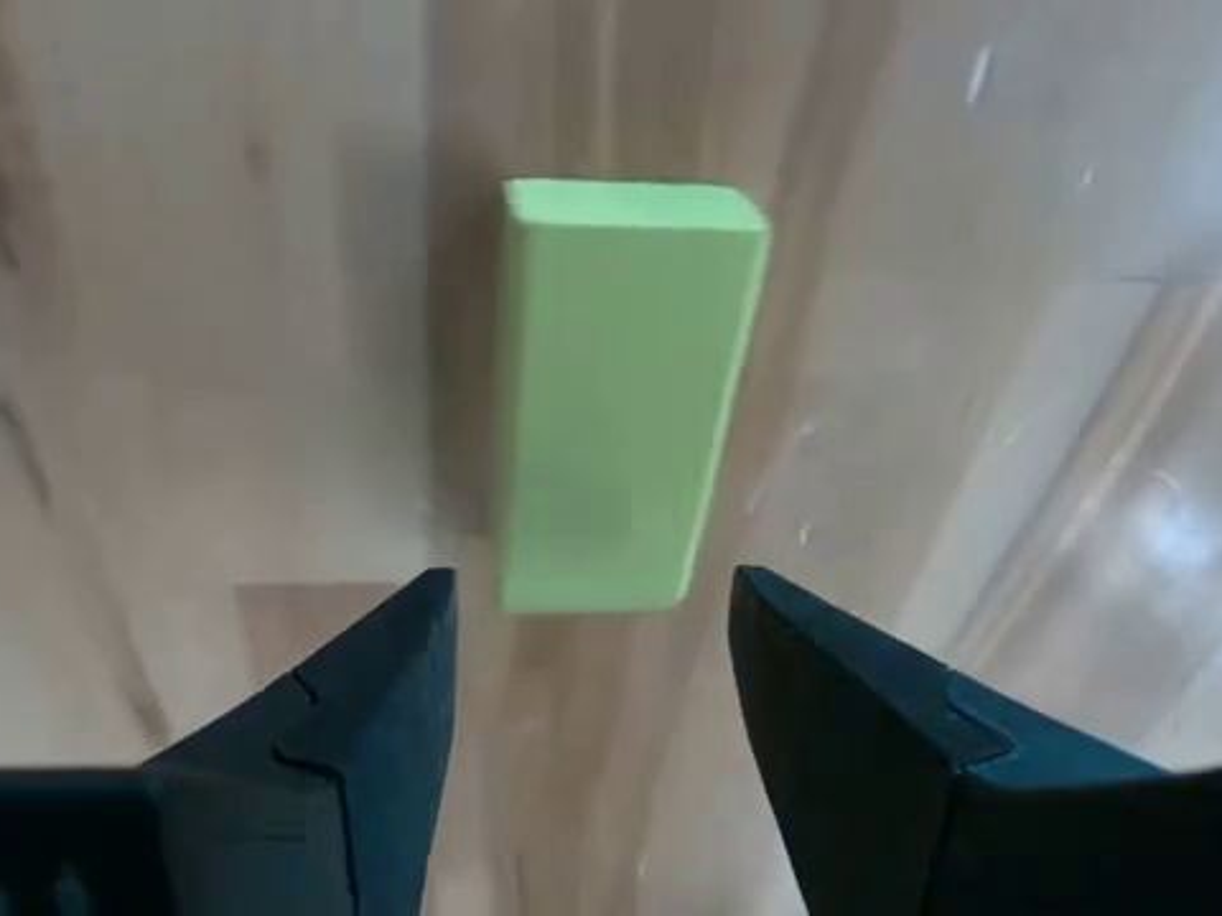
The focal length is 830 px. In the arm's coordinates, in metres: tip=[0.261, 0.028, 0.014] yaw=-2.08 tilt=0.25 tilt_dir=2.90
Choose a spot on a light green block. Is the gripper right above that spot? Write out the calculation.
Light green block: pixel (637, 255)
Where the gripper would land: (590, 527)
Offset right in the image ~ 0.004 m
Offset up in the image ~ 0.041 m
Image right, in the arm's axes = (cos(yaw), sin(yaw)) = (cos(-2.08), sin(-2.08)) = (-0.487, -0.873)
Image up, in the arm's axes = (-sin(yaw), cos(yaw)) = (0.873, -0.487)
Move = offset right * image right + offset up * image up = 0.004 * (-0.487, -0.873) + 0.041 * (0.873, -0.487) = (0.034, -0.023) m
New position = tip + move = (0.261, 0.028) + (0.034, -0.023) = (0.295, 0.005) m
Distance to move = sqrt(0.034**2 + (-0.023)**2) = 0.041 m
Lined up (within 0.02 m)? 0.041 >= 0.02, so no
